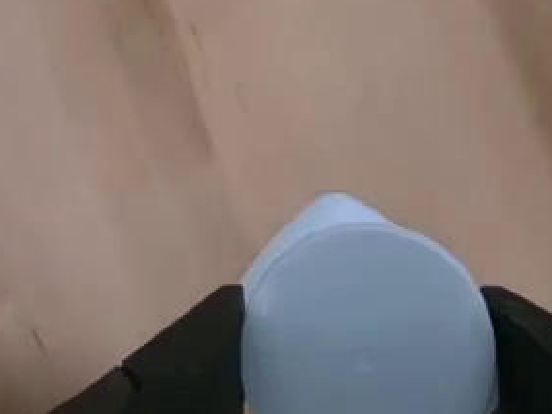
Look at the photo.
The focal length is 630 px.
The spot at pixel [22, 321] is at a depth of 9 inches.
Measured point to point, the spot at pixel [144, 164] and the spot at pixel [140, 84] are 1 inch apart.
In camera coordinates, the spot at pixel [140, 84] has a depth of 9 inches.
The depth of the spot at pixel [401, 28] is 9 inches.
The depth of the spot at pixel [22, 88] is 9 inches.
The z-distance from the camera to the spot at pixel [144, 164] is 9 inches.
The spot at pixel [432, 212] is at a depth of 9 inches.
